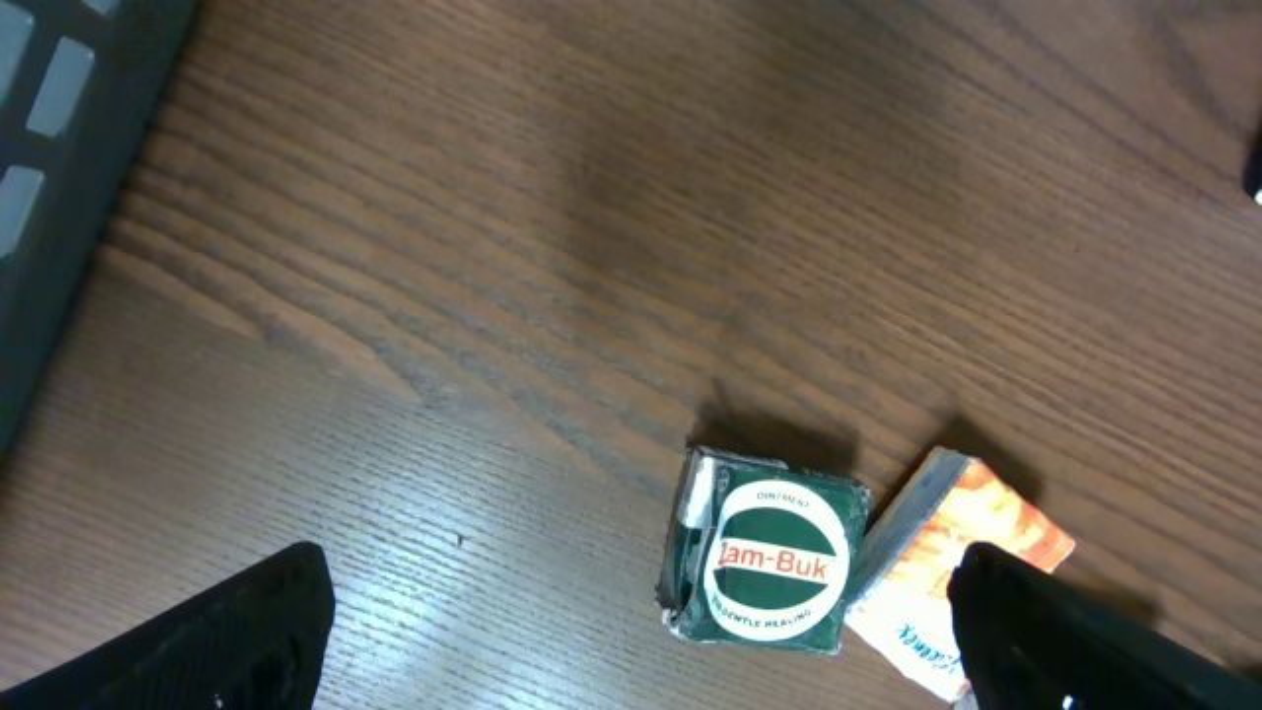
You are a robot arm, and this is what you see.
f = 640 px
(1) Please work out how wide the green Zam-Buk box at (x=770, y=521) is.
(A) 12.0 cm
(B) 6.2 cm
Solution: B
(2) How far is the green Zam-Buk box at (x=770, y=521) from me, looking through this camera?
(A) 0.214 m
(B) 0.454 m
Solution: A
